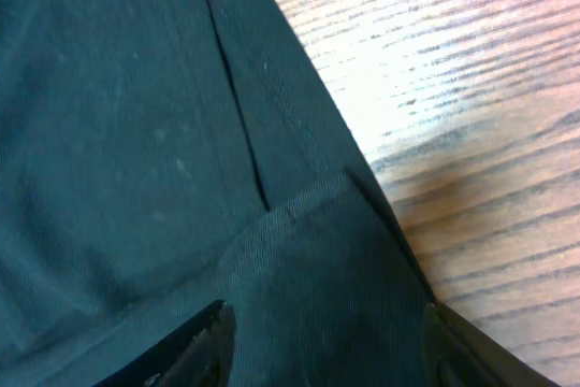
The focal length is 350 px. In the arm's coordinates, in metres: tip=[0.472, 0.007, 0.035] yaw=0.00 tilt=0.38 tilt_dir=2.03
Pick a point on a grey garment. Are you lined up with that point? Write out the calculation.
Grey garment: at (185, 195)
Spot straight below the gripper: (344, 275)
Error right in the image ≈ -0.068 m
Error up in the image ≈ 0.028 m
Image right, in the arm's axes = (cos(yaw), sin(yaw)) = (cos(0.00), sin(0.00)) = (1.000, 0.000)
Image up, in the arm's axes = (-sin(yaw), cos(yaw)) = (0.000, 1.000)
Move = error right × image right + error up × image up = -0.068 × (1.000, 0.000) + 0.028 × (0.000, 1.000) = (-0.068, 0.028) m
Target = tip + move = (0.472, 0.007) + (-0.068, 0.028) = (0.404, 0.035) m
Length of the move = √((-0.068)² + 0.028²) = 0.074 m
Lined up (within 0.02 m)? 0.074 ≥ 0.02, so no
